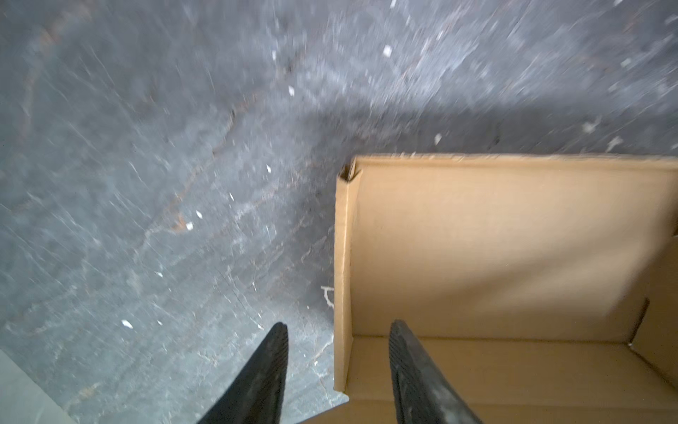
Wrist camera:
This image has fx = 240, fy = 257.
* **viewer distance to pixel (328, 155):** 18.6 cm
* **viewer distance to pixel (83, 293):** 22.8 cm
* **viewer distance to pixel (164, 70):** 17.1 cm
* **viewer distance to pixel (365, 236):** 20.3 cm
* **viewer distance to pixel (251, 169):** 19.0 cm
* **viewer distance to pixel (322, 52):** 16.6 cm
